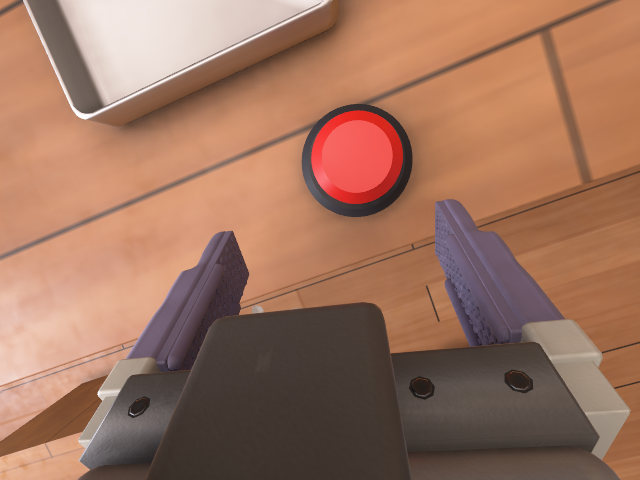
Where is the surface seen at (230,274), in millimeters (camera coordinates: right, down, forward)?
(-40, 16, 146)

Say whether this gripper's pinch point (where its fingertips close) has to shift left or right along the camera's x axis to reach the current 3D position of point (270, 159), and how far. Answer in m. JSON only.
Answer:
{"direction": "left", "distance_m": 0.038}

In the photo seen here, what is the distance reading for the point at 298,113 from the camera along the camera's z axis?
0.197 meters

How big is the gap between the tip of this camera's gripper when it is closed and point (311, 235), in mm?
51

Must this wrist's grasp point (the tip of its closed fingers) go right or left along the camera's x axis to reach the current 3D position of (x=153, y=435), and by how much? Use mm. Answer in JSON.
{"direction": "left", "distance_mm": 41}

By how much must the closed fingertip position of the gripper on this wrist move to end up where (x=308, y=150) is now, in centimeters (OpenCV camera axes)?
(-1.4, -5.3, 3.3)

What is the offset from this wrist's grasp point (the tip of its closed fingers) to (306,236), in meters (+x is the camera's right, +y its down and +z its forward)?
(-0.016, -0.003, 0.050)

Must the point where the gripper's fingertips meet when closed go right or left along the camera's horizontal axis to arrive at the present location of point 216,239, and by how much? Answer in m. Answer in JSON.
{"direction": "left", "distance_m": 0.055}

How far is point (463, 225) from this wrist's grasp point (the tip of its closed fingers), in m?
0.059

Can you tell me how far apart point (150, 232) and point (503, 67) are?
0.786ft

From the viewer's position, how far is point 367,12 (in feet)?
0.607

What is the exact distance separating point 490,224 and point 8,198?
1.169 meters

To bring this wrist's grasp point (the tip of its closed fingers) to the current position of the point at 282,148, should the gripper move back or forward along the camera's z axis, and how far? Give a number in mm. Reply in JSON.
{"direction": "forward", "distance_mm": 43}

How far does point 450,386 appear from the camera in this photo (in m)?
0.062

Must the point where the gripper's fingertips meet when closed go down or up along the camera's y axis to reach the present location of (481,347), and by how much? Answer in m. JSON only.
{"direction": "down", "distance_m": 0.022}

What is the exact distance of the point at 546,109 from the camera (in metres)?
0.183

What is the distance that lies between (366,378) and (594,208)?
134.2cm

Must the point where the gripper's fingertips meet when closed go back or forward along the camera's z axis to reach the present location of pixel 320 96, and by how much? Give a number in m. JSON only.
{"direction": "forward", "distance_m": 0.036}

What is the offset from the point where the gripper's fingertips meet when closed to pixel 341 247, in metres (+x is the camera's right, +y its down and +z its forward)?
(0.007, 0.005, 0.049)

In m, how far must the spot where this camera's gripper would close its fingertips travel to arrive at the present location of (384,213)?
0.057
